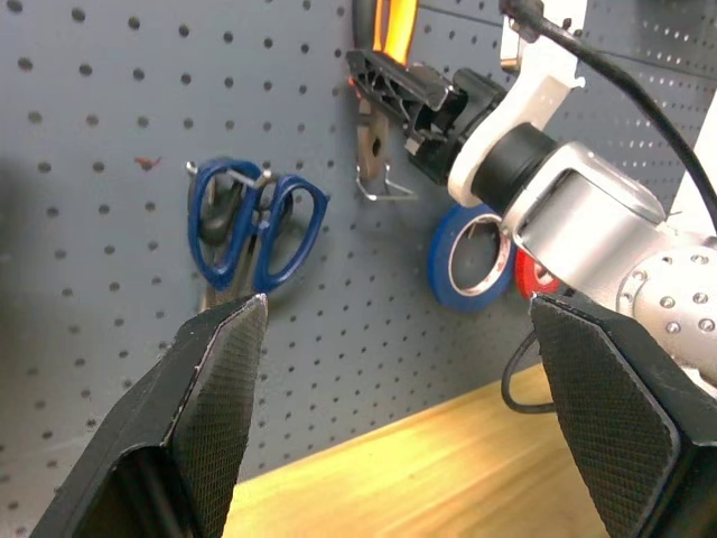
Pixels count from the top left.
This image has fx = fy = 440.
> camera to the surface at (204,304) distance pls
Round it.
approximately 31 cm
> As seen in the photo, which lies farther from the camera: the surface at (646,61) or the surface at (437,103)?
the surface at (646,61)
> I need the actual distance from the surface at (336,259) to the surface at (437,103), not the on-screen one. Round it.
approximately 16 cm
> Is the surface at (285,85) at less than 20 cm from the camera? Yes or no?
no
> the surface at (336,259) further from lens than the surface at (59,84)
Yes or no?
yes
